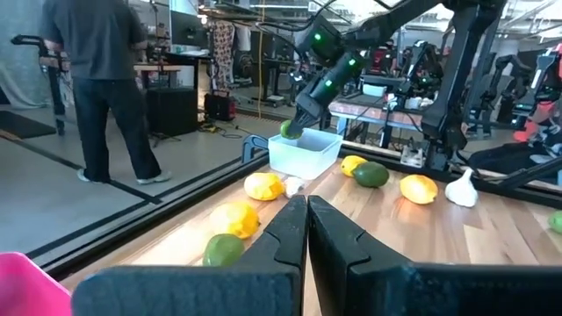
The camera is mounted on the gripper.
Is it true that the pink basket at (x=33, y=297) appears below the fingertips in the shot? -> Yes
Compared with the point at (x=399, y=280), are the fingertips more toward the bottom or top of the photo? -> Top
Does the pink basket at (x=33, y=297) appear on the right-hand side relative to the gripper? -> No
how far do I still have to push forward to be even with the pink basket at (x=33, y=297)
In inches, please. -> Around 4 in
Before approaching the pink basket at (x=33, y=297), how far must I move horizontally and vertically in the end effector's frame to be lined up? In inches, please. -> Left by 9 in, down by 5 in
